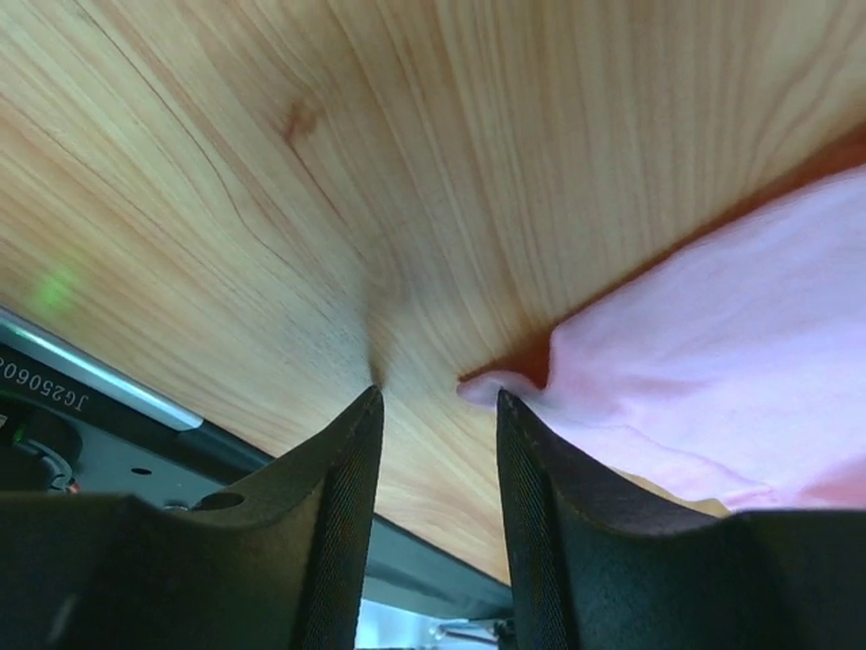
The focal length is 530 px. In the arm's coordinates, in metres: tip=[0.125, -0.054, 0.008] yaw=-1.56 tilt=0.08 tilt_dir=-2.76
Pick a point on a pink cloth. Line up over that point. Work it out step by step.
Pink cloth: at (711, 379)
Spot straight below the gripper: (438, 390)
Gap right in the image ≈ 0.077 m
Gap up in the image ≈ 0.005 m
Image right, in the arm's axes = (cos(yaw), sin(yaw)) = (cos(-1.56), sin(-1.56)) = (0.011, -1.000)
Image up, in the arm's axes = (-sin(yaw), cos(yaw)) = (1.000, 0.011)
Move = gap right * image right + gap up * image up = 0.077 * (0.011, -1.000) + 0.005 * (1.000, 0.011) = (0.006, -0.077) m
Target = tip + move = (0.125, -0.054) + (0.006, -0.077) = (0.131, -0.131) m
Length of the move = sqrt(0.006^2 + (-0.077)^2) = 0.077 m
Lined up already (within 0.02 m)? 0.077 >= 0.02, so no
